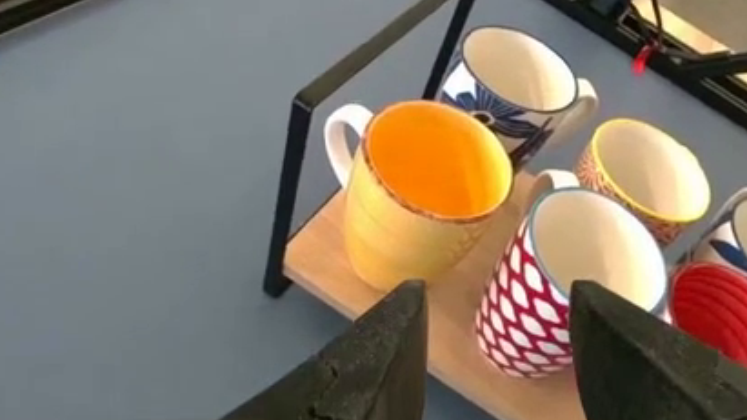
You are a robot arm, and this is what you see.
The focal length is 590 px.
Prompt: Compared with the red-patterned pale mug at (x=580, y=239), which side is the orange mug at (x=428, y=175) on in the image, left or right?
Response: left

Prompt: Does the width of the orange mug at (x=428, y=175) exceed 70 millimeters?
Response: yes

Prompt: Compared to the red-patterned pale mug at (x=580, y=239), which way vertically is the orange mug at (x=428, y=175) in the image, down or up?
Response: up

